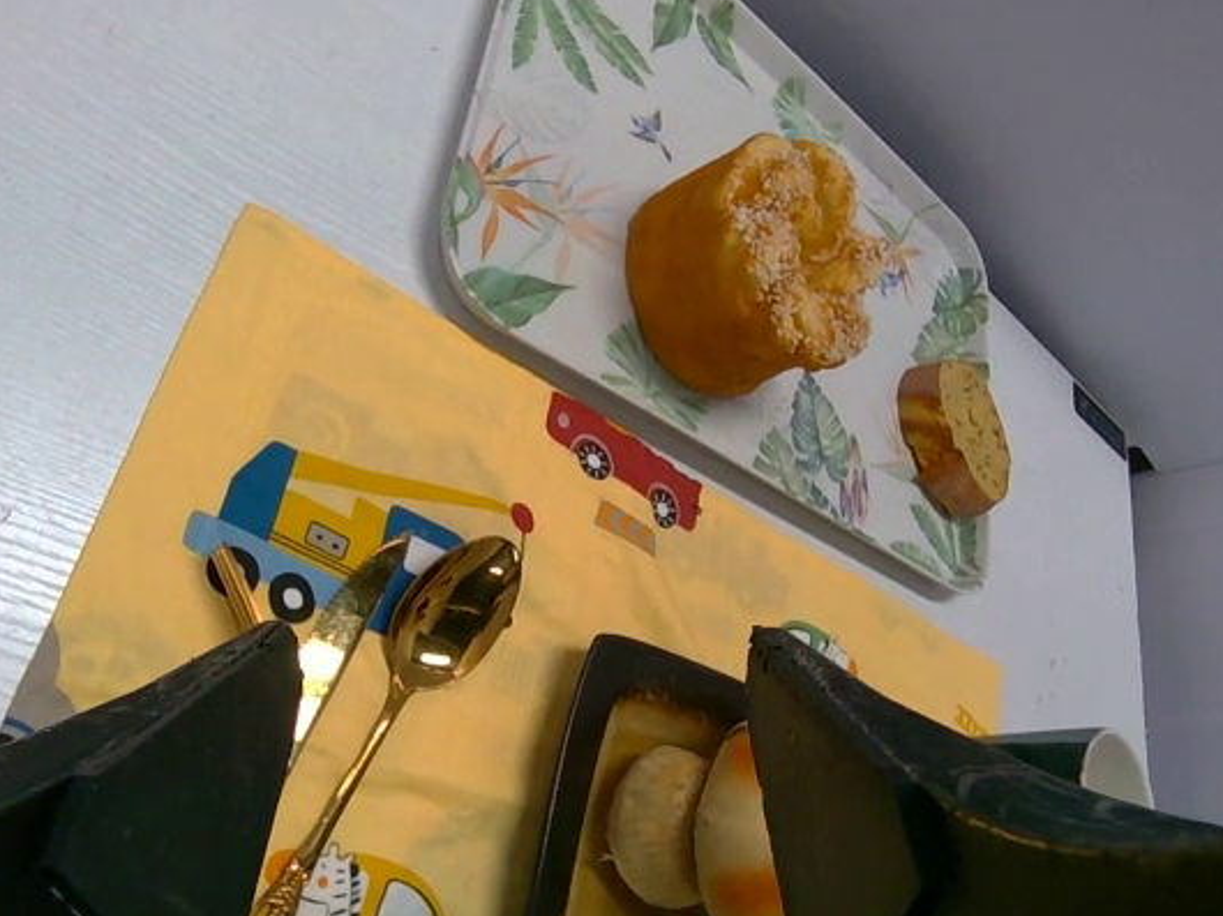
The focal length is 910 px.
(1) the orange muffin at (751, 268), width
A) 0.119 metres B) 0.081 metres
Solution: A)
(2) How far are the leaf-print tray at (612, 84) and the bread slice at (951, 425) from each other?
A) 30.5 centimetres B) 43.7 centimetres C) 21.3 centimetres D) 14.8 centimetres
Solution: A)
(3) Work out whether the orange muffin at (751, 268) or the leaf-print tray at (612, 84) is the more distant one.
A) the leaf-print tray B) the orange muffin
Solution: A)
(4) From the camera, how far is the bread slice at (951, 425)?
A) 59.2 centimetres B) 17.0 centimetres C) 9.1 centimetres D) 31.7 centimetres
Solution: A)
